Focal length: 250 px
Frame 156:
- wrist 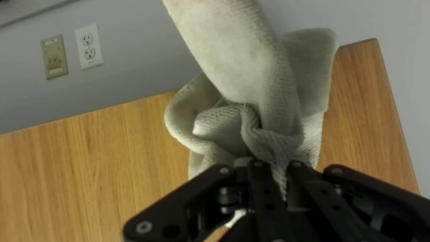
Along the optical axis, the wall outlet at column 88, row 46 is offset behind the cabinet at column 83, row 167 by 17.4 inches.
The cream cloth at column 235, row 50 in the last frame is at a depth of 5.8 inches.
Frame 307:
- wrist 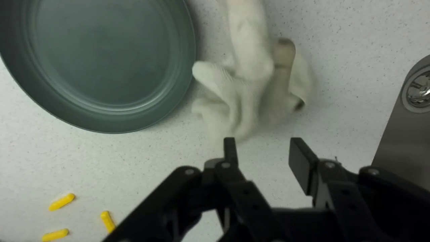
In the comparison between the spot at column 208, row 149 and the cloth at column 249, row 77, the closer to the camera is the cloth at column 249, row 77.
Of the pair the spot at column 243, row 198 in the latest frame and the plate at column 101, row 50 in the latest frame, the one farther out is the plate at column 101, row 50 in the latest frame.
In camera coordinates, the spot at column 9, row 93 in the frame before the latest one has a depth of 28.4 inches.
